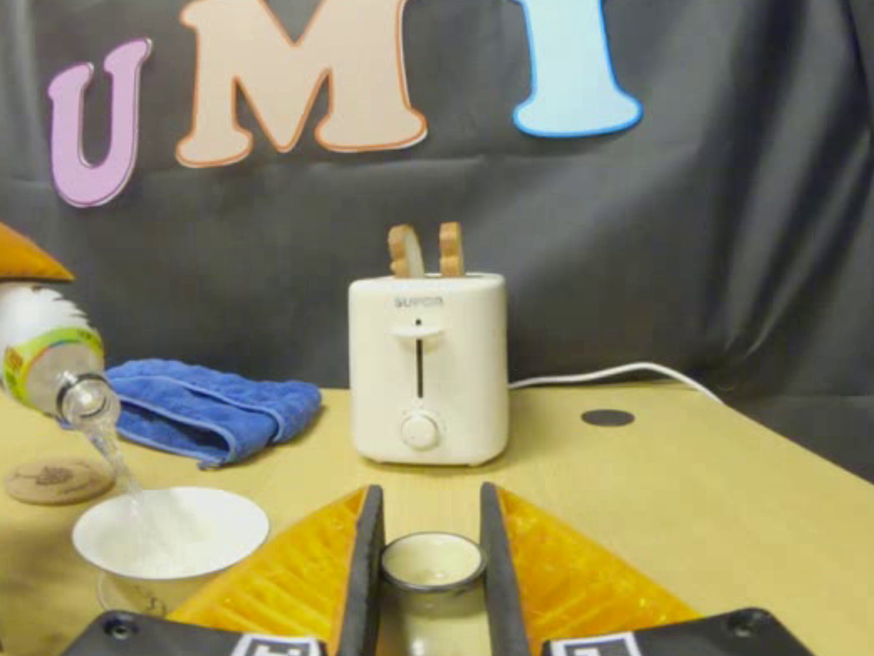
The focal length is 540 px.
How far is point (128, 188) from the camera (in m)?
0.82
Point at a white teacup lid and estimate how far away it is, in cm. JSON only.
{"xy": [433, 631], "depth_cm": 9.9}
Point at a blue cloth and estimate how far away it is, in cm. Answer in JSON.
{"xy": [195, 408], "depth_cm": 48.9}
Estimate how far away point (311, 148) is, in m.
0.78
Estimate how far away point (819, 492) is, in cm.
29.0
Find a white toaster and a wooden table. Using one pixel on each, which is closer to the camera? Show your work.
White toaster: at (426, 361), depth ≈ 43.4 cm
Wooden table: at (789, 546), depth ≈ 23.3 cm
Depths: 23.3 < 43.4
Answer: wooden table
